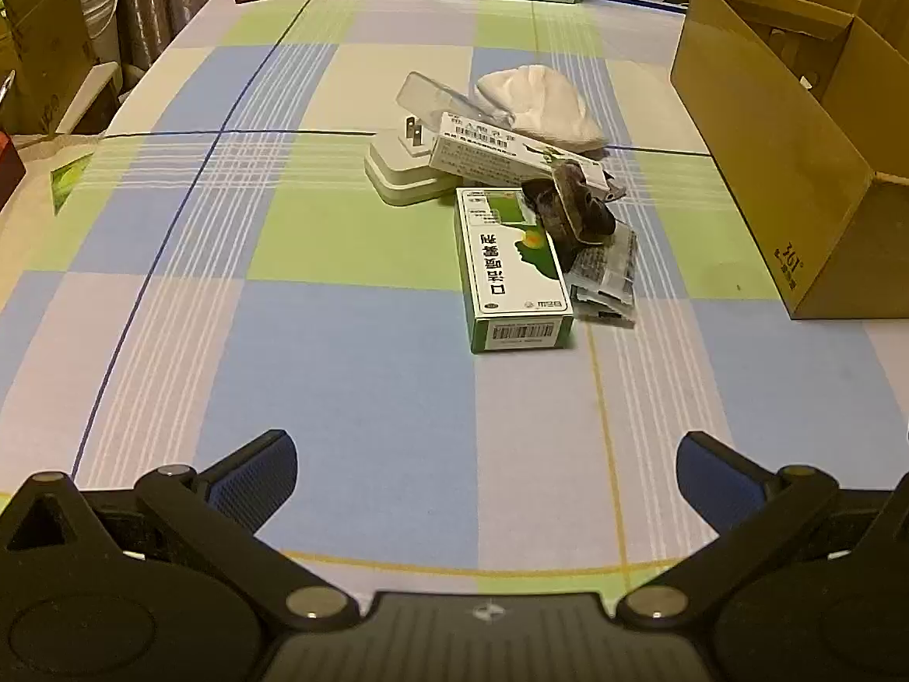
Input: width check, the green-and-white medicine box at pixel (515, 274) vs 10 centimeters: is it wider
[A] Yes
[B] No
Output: B
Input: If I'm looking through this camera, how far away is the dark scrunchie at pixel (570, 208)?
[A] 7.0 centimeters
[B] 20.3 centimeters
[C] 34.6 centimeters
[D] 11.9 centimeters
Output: C
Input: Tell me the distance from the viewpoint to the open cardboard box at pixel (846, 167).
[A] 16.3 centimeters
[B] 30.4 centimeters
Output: B
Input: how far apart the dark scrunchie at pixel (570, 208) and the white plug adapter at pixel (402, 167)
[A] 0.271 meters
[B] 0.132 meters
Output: B
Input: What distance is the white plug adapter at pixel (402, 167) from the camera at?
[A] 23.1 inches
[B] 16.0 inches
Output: B
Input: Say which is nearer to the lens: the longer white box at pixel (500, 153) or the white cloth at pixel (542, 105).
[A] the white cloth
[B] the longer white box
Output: B
